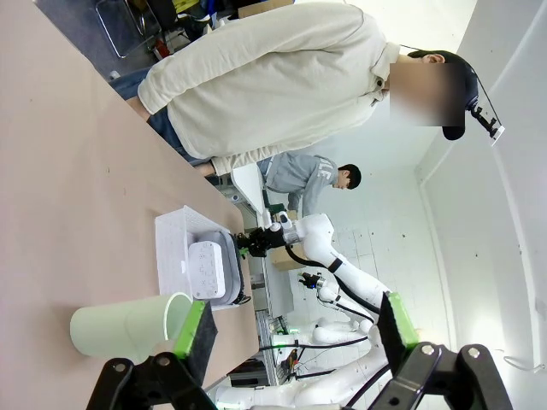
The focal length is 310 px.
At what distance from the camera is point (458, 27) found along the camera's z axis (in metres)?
1.837

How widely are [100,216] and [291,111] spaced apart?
1.712ft

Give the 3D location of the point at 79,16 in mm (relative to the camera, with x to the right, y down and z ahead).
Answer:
(-1053, -1050, 1208)

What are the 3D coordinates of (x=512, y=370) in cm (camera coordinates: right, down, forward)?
(192.5, 129.4, 170.6)

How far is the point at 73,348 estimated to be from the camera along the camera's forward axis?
0.311 metres

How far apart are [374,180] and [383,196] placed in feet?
0.762

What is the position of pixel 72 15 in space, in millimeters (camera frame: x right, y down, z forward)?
(-1056, -1018, 1142)

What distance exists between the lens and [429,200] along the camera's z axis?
3308 mm

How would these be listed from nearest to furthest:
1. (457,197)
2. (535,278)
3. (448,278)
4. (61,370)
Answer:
1. (61,370)
2. (535,278)
3. (457,197)
4. (448,278)

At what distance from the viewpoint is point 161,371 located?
87mm

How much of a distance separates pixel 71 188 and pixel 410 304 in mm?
3480

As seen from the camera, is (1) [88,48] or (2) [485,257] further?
(2) [485,257]

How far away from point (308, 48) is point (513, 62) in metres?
1.796

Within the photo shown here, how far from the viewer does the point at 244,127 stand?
78.1 centimetres

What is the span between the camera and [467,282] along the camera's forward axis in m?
2.549

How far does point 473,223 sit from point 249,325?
231.4cm

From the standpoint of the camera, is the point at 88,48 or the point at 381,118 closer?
the point at 88,48

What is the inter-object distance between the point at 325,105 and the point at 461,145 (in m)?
2.296

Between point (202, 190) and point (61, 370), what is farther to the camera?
point (202, 190)

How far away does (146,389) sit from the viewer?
0.279ft

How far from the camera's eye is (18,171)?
0.910 feet

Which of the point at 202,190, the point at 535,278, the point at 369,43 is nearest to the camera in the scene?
the point at 369,43

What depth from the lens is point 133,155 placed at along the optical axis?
0.556m
